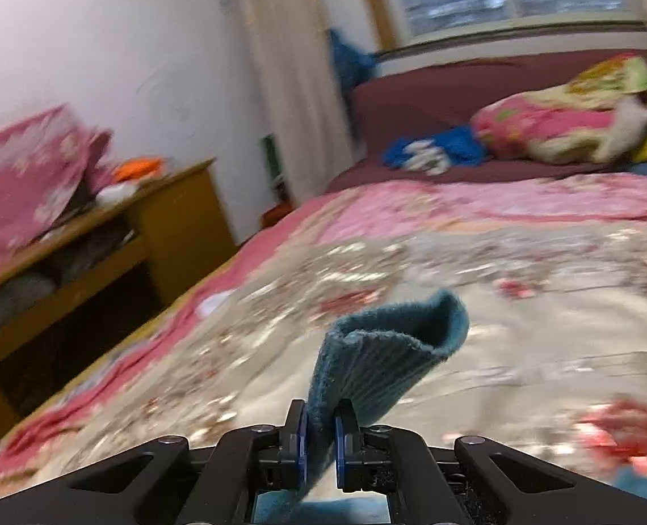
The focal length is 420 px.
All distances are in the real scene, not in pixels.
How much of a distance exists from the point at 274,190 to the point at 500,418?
2208 mm

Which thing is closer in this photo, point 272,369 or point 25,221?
point 272,369

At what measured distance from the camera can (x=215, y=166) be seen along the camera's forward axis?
2125 millimetres

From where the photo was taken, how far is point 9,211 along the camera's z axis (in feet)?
3.774

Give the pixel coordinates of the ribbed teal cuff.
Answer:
(379, 352)

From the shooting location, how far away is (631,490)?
233mm

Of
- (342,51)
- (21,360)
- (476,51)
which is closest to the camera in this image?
(21,360)

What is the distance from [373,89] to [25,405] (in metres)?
2.060

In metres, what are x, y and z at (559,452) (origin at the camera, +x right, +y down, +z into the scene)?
(0.215, 0.166, 0.311)

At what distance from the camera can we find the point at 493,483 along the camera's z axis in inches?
2.54

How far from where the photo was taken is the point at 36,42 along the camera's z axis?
1271mm

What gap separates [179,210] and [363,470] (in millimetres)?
1356

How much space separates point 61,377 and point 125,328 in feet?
0.885

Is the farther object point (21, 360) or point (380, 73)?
point (380, 73)

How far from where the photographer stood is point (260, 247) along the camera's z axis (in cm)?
105.3

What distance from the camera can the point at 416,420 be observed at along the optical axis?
0.397m

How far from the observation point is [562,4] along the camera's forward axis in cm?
162.3

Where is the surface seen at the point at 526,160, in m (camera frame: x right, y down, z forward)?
(0.767, -0.405, 1.451)
